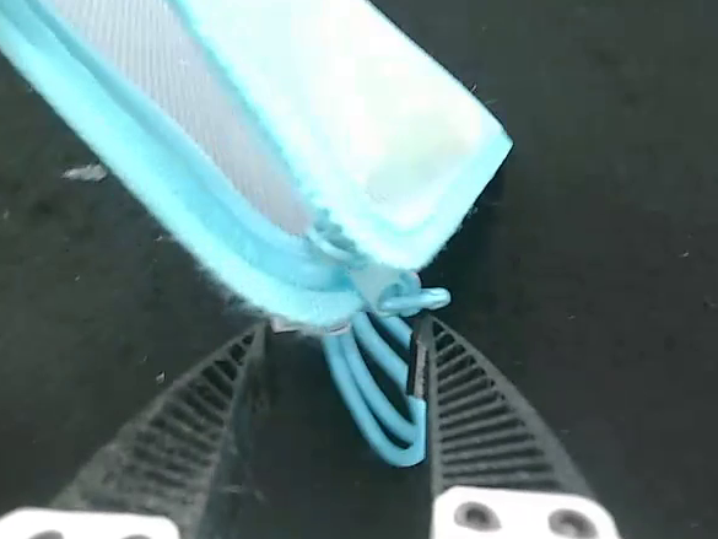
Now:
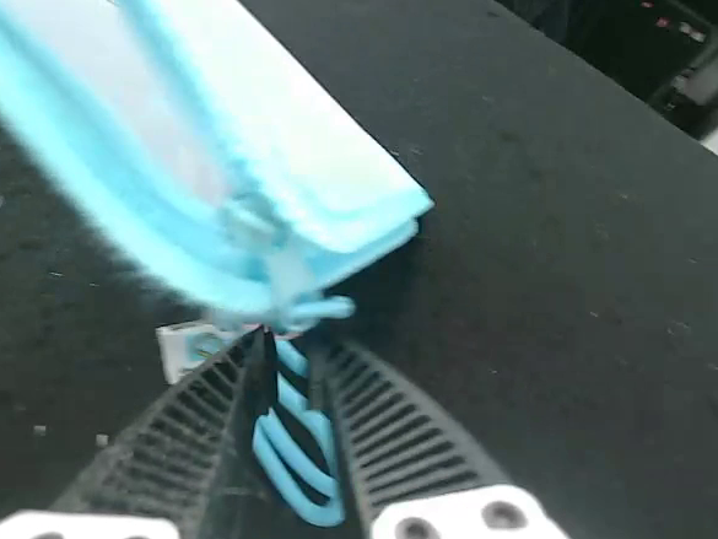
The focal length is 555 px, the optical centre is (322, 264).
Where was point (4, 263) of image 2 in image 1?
[113, 232]
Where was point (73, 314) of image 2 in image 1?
[176, 277]
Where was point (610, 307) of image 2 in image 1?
[706, 244]
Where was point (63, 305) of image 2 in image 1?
[167, 268]
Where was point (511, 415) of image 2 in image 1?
[592, 359]
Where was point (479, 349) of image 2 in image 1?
[561, 294]
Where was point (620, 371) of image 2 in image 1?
[712, 311]
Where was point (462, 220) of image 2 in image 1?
[546, 158]
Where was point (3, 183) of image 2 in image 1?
hidden
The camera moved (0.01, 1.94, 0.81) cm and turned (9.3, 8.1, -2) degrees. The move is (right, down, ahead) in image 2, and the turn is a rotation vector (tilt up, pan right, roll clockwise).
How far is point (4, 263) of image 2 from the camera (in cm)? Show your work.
In image 1: (113, 232)
Lens distortion: small
With the camera's turn undone = (113, 232) rotated by (-9.3, -8.1, 2) degrees = (17, 314)
Parallax in y = 314 - 263 = 51 px
Pixels from centre = 314 - 264 = 50 px
Depth = (focal length · move down - pixels from centre · move ahead) / parallax = (555 · 1.94 - 50 · 0.81) / 51 = (1076.7 - 40.5) / 51 = 1036.2 / 51 = 20.3 cm
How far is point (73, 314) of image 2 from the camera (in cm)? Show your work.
In image 1: (176, 277)
Lens distortion: small
With the camera's turn undone = (176, 277) rotated by (-9.3, -8.1, 2) degrees = (83, 364)
Parallax in y = 364 - 314 = 50 px
Pixels from centre = 364 - 264 = 100 px
Depth = (focal length · move down - pixels from centre · move ahead) / parallax = (555 · 1.94 - 100 · 0.81) / 50 = (1076.7 - 81) / 50 = 995.7 / 50 = 19.9 cm
